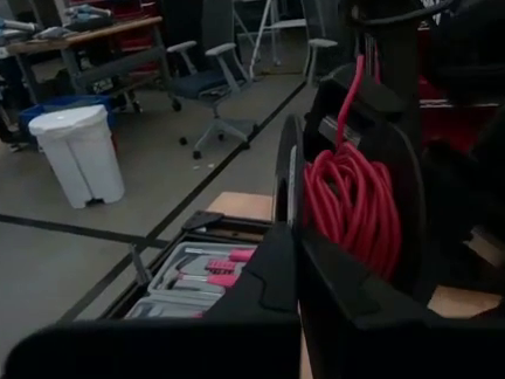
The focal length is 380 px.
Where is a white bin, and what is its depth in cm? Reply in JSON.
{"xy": [71, 131], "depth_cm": 226.2}
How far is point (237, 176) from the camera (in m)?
2.667
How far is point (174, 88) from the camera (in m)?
3.063
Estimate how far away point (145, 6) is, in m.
4.806
